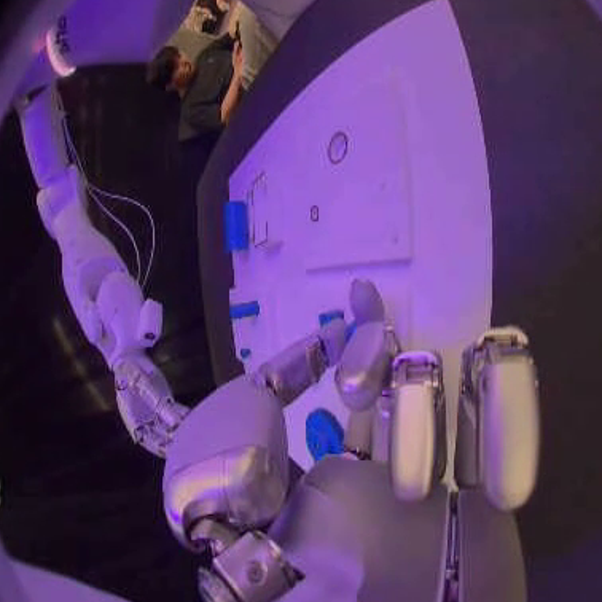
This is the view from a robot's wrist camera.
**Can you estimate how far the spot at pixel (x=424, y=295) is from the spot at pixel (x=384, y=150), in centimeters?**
Between the spot at pixel (x=384, y=150) and the spot at pixel (x=424, y=295), the distance is 8.7 centimeters.

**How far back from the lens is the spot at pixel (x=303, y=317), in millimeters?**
In camera coordinates, the spot at pixel (x=303, y=317) has a depth of 226 millimeters.

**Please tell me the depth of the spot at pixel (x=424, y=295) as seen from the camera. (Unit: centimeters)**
The camera sees the spot at pixel (x=424, y=295) at a depth of 12.4 centimeters.

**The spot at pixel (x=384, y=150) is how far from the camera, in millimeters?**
The spot at pixel (x=384, y=150) sits 135 millimeters from the camera.

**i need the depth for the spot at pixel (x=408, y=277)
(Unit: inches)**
Measured from the camera, the spot at pixel (x=408, y=277) is 5.2 inches away.

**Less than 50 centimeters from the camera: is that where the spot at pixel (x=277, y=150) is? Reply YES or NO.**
YES

